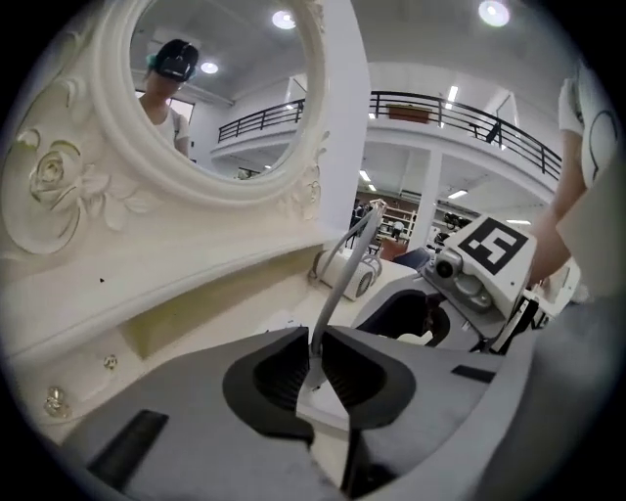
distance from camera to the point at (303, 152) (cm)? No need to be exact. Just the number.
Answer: 36
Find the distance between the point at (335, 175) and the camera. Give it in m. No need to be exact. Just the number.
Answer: 0.61
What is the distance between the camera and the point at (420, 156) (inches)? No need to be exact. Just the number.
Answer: 94
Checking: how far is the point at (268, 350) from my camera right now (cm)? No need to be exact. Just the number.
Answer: 6
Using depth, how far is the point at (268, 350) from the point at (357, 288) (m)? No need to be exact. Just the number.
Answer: 0.21
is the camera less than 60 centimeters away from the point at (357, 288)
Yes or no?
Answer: yes
